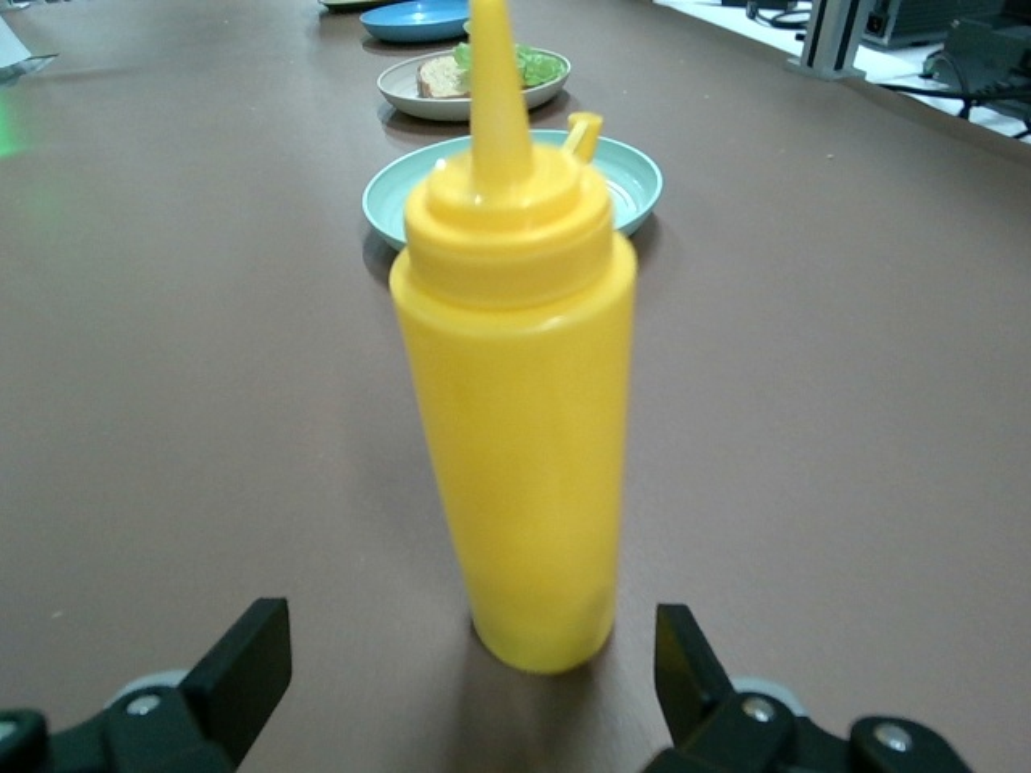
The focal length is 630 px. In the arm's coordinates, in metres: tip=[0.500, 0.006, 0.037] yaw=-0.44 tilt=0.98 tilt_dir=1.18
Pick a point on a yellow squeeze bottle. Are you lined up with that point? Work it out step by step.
Yellow squeeze bottle: at (513, 274)
Where the gripper would land, going straight down: (494, 688)
Offset right in the picture ≈ 0.017 m
Offset up in the picture ≈ 0.004 m
Picture right, in the arm's axes = (cos(yaw), sin(yaw)) = (cos(-0.44), sin(-0.44)) = (0.905, -0.426)
Picture up, in the arm's axes = (-sin(yaw), cos(yaw)) = (0.426, 0.905)
Move = offset right × picture right + offset up × picture up = 0.017 × (0.905, -0.426) + 0.004 × (0.426, 0.905) = (0.017, -0.004) m
New position = tip + move = (0.500, 0.006) + (0.017, -0.004) = (0.517, 0.002) m
Length of the move = √(0.017² + (-0.004)²) = 0.017 m
Lined up (within 0.02 m)? 0.017 < 0.02, so yes
